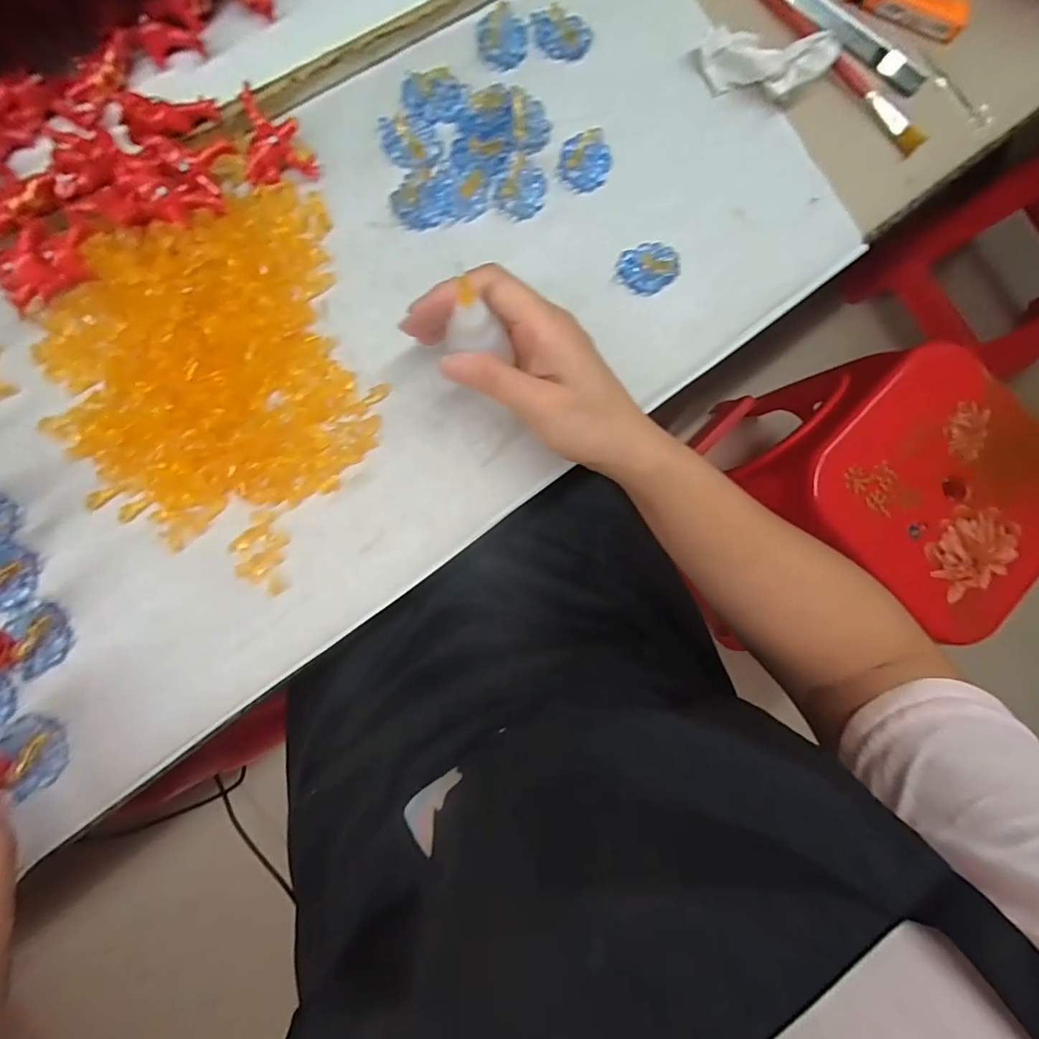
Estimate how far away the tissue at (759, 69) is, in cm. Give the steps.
Edge pixels: (696, 48), (840, 55)
Actual size ≈ 9.1 cm
Size in the image = √((840 - 696)² + (55 - 48)²) = 144 px
Focal length ≈ 490 px
Distance = focal length · actual size / size in the image = 490 · 9.1 / 144 = 31.0 cm
